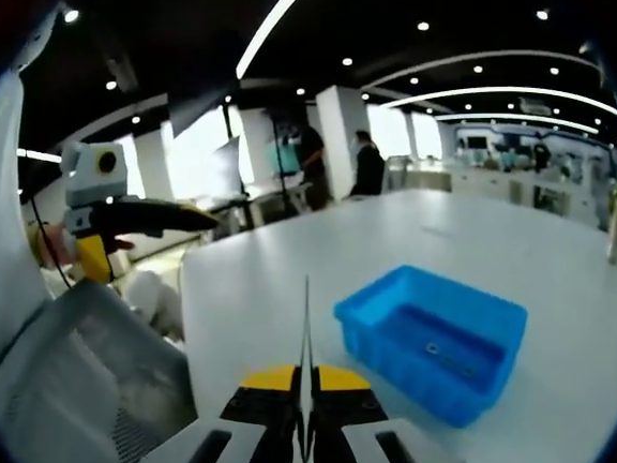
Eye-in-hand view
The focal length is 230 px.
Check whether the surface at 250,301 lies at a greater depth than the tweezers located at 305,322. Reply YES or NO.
YES

